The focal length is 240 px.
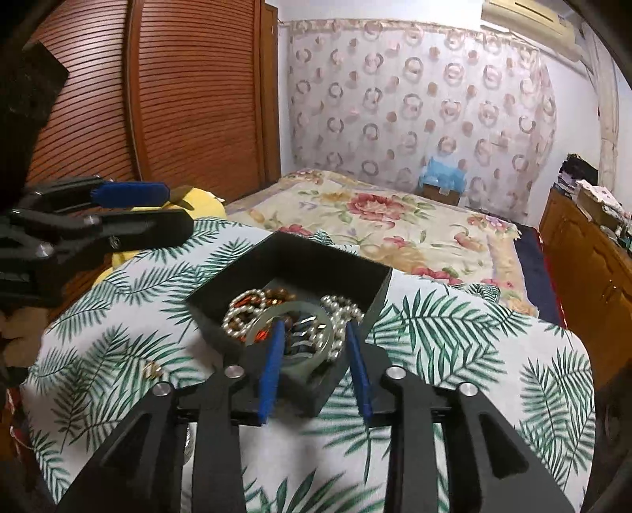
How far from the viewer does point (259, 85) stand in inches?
39.41

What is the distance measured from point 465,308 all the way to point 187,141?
1056 mm

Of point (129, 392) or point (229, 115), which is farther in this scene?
point (229, 115)

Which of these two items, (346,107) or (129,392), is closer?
(129,392)

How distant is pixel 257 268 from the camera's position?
24.6 cm

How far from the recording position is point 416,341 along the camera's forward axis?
20.7 centimetres

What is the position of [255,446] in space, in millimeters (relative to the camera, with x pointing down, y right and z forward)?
(130, -43, 136)

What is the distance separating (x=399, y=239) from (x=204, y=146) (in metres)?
0.909

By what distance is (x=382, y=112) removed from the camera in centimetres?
162.0

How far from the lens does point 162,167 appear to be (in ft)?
2.436

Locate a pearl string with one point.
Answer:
(341, 315)

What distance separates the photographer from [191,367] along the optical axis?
0.611 ft

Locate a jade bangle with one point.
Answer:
[294,337]

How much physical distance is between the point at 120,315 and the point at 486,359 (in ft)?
1.358

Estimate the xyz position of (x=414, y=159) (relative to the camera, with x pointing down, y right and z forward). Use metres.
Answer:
(-0.873, 0.817, 1.735)

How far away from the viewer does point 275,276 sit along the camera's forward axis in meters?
0.275

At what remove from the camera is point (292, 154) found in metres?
2.199

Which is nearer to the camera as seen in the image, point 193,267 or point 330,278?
point 330,278

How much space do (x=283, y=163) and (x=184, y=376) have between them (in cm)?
233.5
